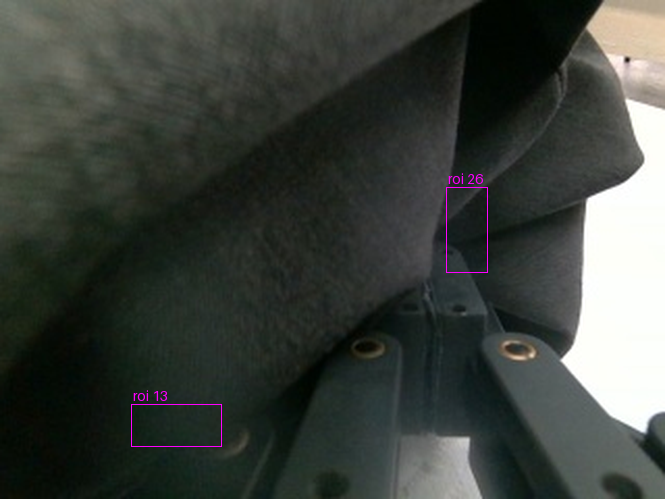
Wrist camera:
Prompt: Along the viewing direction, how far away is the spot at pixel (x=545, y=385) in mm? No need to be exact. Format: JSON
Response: {"answer_mm": 59}

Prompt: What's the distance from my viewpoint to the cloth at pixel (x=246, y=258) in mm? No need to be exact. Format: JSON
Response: {"answer_mm": 60}

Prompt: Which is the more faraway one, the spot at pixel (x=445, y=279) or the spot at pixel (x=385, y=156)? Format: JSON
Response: {"answer": "spot at pixel (x=445, y=279)"}

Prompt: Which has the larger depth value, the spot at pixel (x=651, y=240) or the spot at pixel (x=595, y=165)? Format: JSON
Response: {"answer": "spot at pixel (x=651, y=240)"}

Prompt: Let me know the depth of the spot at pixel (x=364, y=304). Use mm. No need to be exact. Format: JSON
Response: {"answer_mm": 75}

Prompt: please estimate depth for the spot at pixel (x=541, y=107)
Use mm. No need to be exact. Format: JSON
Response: {"answer_mm": 94}

